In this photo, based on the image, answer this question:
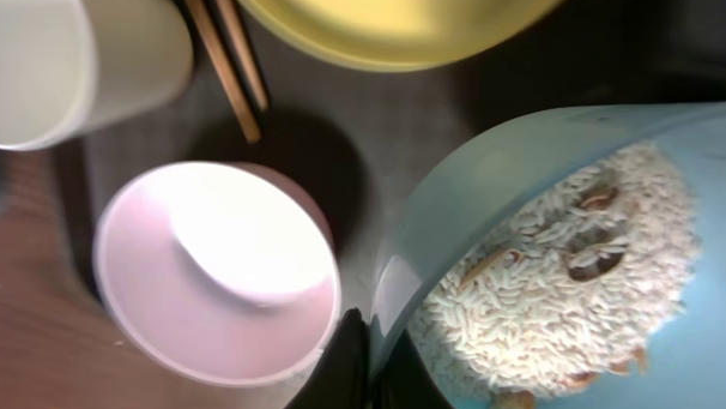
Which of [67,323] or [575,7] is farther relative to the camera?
[67,323]

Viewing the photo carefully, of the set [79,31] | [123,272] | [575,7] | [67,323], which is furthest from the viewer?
[67,323]

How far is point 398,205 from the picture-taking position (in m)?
0.219

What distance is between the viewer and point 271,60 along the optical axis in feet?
0.663

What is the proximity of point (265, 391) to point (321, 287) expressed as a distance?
103 mm

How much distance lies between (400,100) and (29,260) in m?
0.269

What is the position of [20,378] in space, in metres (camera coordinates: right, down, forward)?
(-0.257, 0.131, 0.295)

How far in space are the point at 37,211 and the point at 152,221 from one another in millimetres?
104

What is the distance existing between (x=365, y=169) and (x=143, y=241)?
12.7cm

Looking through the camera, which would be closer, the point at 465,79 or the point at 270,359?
the point at 465,79

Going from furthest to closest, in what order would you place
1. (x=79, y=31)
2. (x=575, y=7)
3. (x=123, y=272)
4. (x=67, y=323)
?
(x=67, y=323), (x=123, y=272), (x=575, y=7), (x=79, y=31)

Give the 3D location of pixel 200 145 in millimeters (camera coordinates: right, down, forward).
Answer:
(-93, -34, 222)

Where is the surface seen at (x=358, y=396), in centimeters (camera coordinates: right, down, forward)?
(-0.1, 3.1, 6.3)

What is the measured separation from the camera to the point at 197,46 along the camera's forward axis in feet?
0.671

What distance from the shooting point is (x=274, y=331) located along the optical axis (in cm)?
23.0

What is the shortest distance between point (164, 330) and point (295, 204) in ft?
0.364

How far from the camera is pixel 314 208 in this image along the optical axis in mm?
219

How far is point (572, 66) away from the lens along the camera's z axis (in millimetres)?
187

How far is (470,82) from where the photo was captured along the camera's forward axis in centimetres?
19.5

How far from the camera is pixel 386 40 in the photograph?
19.0 centimetres

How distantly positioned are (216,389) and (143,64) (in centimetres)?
22.0

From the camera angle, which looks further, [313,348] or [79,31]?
[313,348]

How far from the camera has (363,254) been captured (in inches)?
9.10
